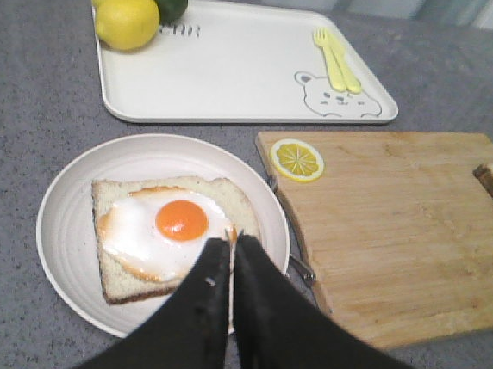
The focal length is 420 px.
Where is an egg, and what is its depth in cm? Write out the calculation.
Location: (156, 230)
Endpoints: (119, 262), (205, 196)
Size in the image = √((205 - 119)² + (262 - 196)²) = 108 px
Real size ≈ 9.1 cm
Depth = focal length × real size / size in the image = 420 × 9.1 / 108 = 35.4 cm
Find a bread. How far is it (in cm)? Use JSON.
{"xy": [121, 287], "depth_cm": 30.1}
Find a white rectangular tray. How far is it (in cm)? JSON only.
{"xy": [244, 64], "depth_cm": 56.2}
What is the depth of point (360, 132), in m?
0.499
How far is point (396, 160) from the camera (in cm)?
48.2
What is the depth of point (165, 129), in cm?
44.6
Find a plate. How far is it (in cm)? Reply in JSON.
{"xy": [139, 156], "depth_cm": 39.4}
